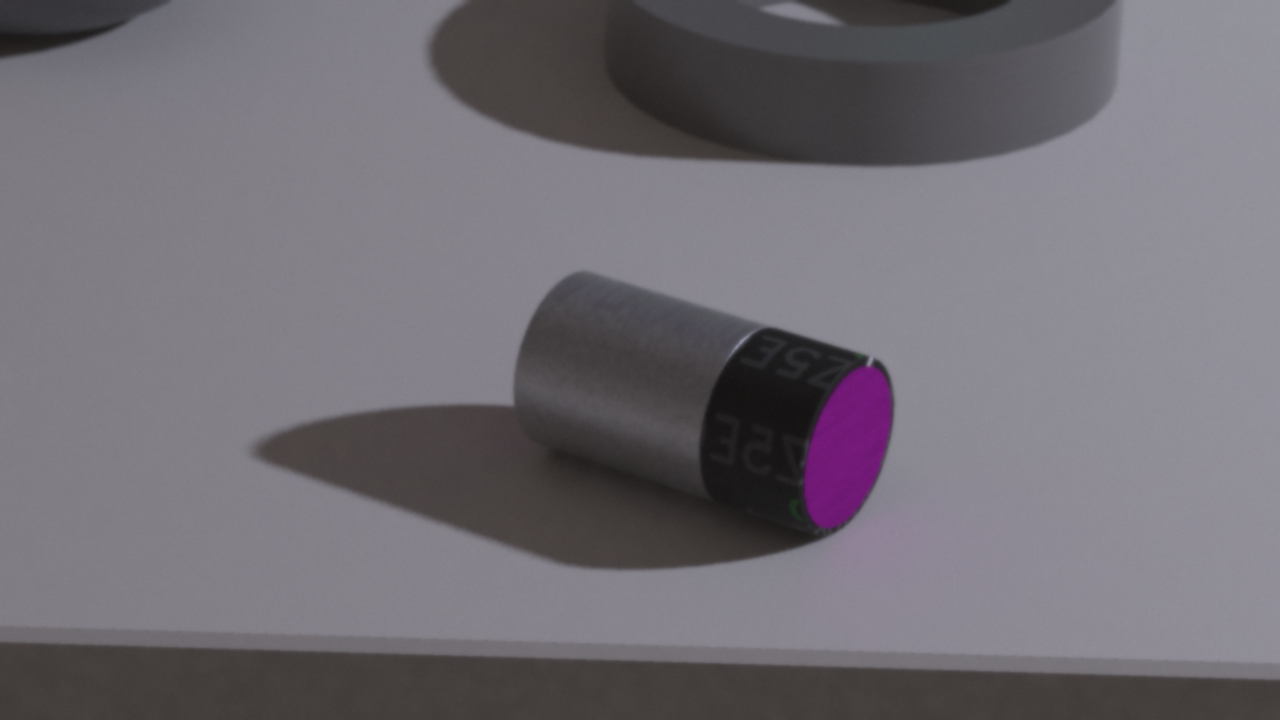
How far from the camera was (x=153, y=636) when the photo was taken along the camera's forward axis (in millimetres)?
708

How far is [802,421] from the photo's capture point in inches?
28.48

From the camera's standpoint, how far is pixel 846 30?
89.0cm

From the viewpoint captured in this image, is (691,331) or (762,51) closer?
(691,331)

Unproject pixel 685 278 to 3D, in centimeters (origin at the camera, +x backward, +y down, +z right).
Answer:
(-83.5, -1.6, 0.9)

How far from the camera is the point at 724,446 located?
73.1 cm

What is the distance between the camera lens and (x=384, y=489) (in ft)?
2.475

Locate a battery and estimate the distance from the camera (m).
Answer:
(704, 401), 0.733 m

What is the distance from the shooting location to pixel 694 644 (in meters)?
0.707

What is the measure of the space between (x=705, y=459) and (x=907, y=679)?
57mm

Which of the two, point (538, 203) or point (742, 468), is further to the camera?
point (538, 203)

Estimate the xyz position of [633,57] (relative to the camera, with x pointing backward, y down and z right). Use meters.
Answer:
(-0.908, -0.066, -0.001)

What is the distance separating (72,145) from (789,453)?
0.229 meters

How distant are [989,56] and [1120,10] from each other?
49mm

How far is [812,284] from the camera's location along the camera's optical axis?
32.83 inches

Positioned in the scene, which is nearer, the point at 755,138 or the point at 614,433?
the point at 614,433

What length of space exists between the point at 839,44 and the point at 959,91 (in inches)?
1.07

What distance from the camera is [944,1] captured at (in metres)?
0.965
